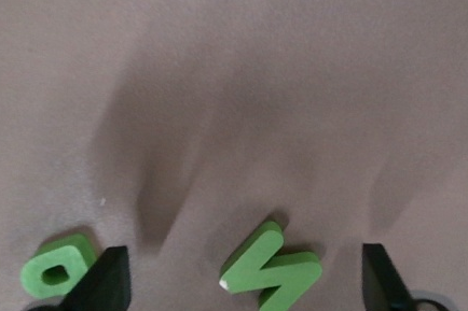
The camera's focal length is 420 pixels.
I need to move sideways to line up with the green zigzag letter at column 274, row 270, and the move is 0.011 metres to the right.
In the end effector frame, the vertical misalignment between the approach axis and the green zigzag letter at column 274, row 270 is 0.004 metres down.
